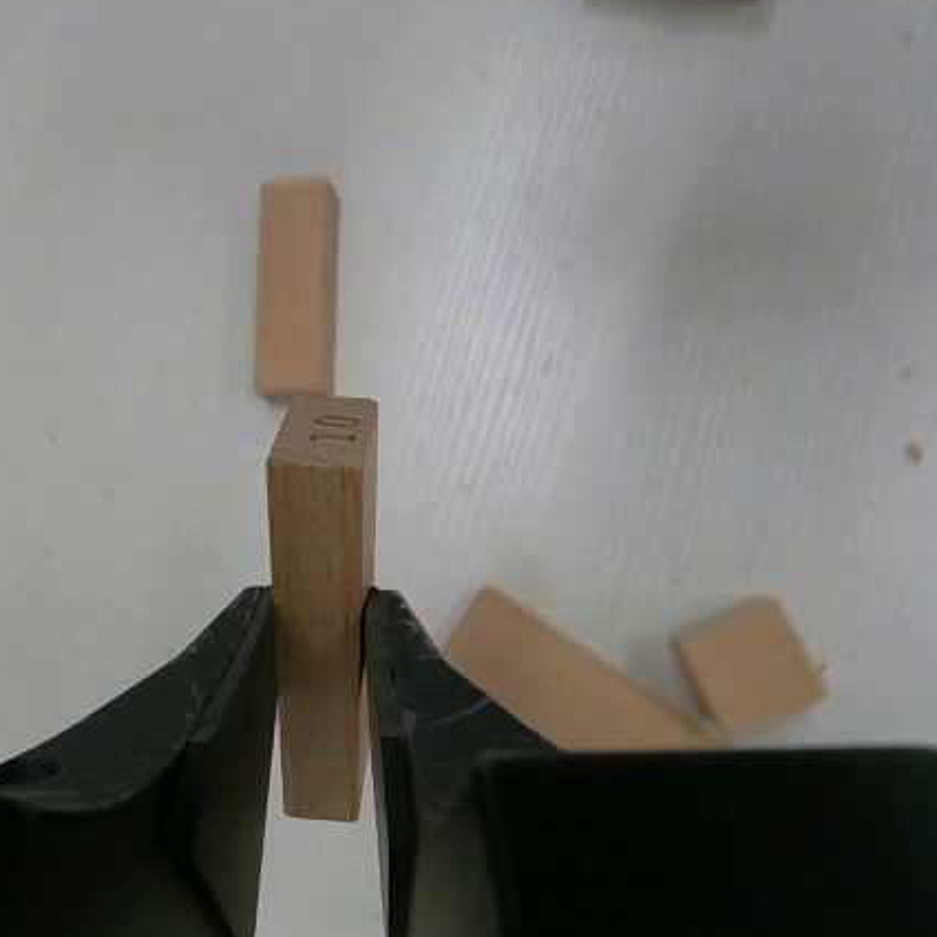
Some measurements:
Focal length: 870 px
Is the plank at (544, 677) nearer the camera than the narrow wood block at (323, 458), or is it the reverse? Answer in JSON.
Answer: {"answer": "narrow wood block"}
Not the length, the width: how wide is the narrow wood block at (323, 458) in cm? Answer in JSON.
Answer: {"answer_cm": 1.3}
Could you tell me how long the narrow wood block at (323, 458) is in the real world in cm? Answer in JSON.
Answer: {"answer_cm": 7.5}
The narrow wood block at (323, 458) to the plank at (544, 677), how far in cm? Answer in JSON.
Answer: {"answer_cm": 16.8}
